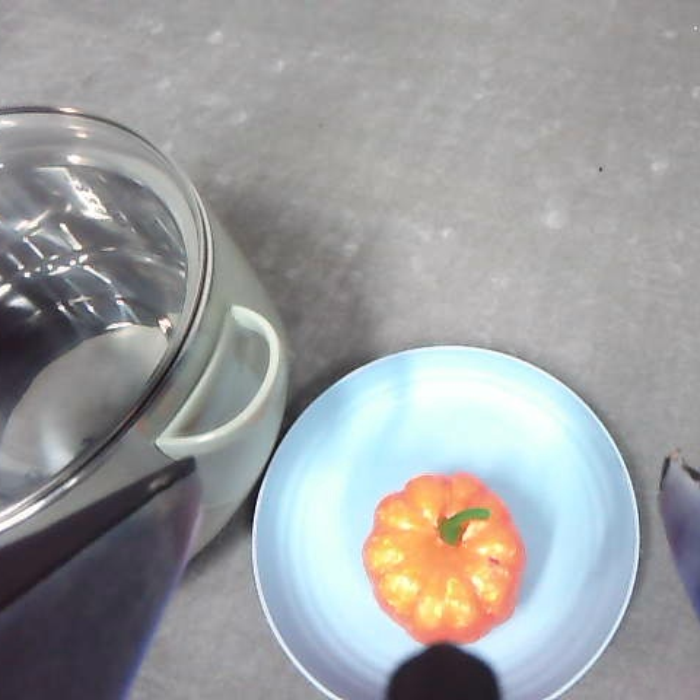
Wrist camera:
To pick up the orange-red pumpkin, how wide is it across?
About 7.1 centimeters.

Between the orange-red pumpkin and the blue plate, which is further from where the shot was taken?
The blue plate is further.

